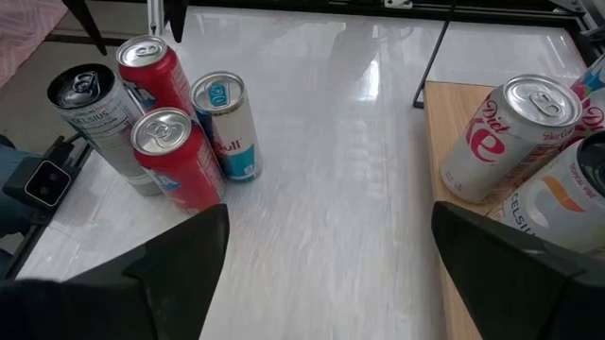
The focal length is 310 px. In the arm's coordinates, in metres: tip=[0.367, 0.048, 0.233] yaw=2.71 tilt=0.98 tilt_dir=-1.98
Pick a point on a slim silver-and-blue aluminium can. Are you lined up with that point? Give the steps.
Slim silver-and-blue aluminium can: at (219, 97)
Going straight down, the gripper lands at: (318, 327)
Gap right in the picture ≈ -0.088 m
Gap up in the picture ≈ 0.167 m
Picture right, in the arm's axes = (cos(yaw), sin(yaw)) = (cos(2.71), sin(2.71)) = (-0.908, 0.418)
Picture up, in the arm's axes = (-sin(yaw), cos(yaw)) = (-0.418, -0.908)
Move = gap right × picture right + gap up × picture up = -0.088 × (-0.908, 0.418) + 0.167 × (-0.418, -0.908) = (0.010, -0.188) m
Target = tip + move = (0.367, 0.048) + (0.010, -0.188) = (0.377, -0.140) m
Length of the move = √(0.010² + (-0.188)²) = 0.188 m
Lined up (within 0.02 m)? 0.188 ≥ 0.02, so no
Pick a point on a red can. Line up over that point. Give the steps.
Red can: at (173, 150)
Going straight down, the gripper lands at: (318, 327)
Gap right in the picture ≈ -0.123 m
Gap up in the picture ≈ 0.116 m
Picture right, in the arm's axes = (cos(yaw), sin(yaw)) = (cos(2.71), sin(2.71)) = (-0.908, 0.418)
Picture up, in the arm's axes = (-sin(yaw), cos(yaw)) = (-0.418, -0.908)
Move = gap right × picture right + gap up × picture up = -0.123 × (-0.908, 0.418) + 0.116 × (-0.418, -0.908) = (0.063, -0.157) m
Target = tip + move = (0.367, 0.048) + (0.063, -0.157) = (0.430, -0.109) m
Length of the move = √(0.063² + (-0.157)²) = 0.169 m
Already lined up (within 0.02 m)? 0.169 ≥ 0.02, so no
